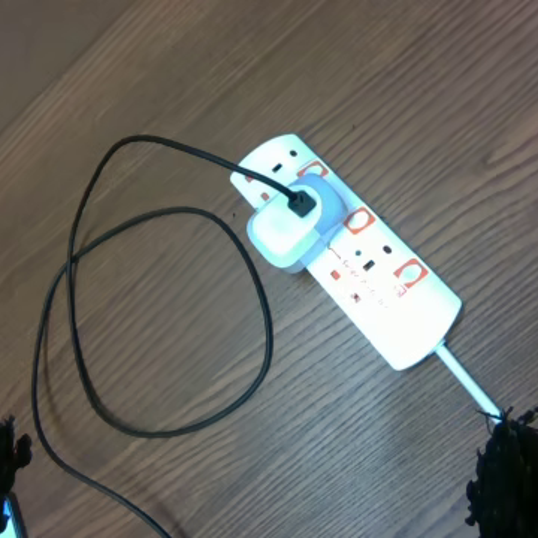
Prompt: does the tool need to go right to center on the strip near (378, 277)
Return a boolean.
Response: true

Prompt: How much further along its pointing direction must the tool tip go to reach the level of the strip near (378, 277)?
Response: about 23.9 cm

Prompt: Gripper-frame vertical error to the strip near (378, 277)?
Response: down by 7.8 cm

